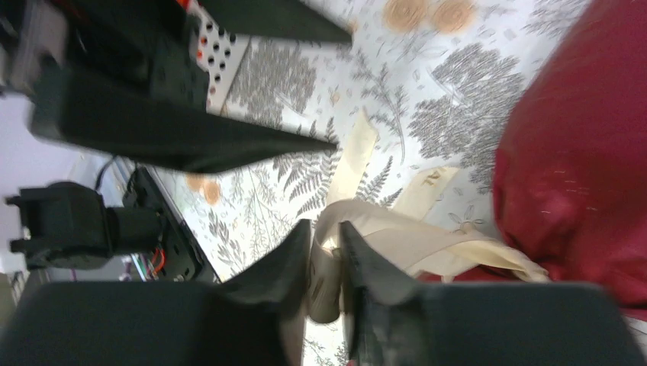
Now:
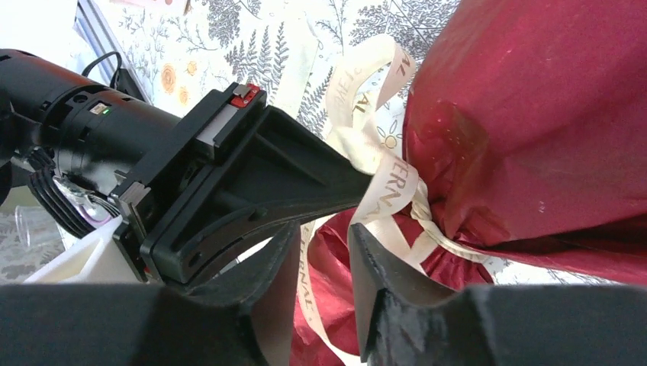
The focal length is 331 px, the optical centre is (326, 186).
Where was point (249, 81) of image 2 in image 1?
[294, 173]
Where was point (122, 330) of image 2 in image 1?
on the gripper
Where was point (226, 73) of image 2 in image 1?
[265, 167]
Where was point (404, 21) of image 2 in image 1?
[469, 112]
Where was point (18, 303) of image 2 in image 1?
on the gripper
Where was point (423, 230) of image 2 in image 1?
hidden
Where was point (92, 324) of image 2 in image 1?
on the gripper
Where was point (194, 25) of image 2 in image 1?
hidden
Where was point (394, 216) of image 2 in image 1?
hidden
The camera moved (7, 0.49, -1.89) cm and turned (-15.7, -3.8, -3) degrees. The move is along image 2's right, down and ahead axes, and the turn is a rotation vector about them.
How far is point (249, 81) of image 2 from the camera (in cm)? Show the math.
Match in image 1: (294, 173)
Lens distortion: small
With the camera's turn undone = (294, 173) rotated by (15.7, 3.8, 3) degrees = (318, 78)
Disparity in x = 318 - 249 = 69 px
Pixels from centre = 318 - 326 = -8 px
Depth = (focal length * move right - pixels from centre * move ahead) / disparity = (331 * 7 - (-8) * (-1.89)) / 69 = (2317 - 15.12) / 69 = 2301.88 / 69 = 33.4 cm
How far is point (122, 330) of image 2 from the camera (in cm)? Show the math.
Match in image 1: it moves with the camera, so can't triangulate
Estimated depth ≈ 3.1 cm
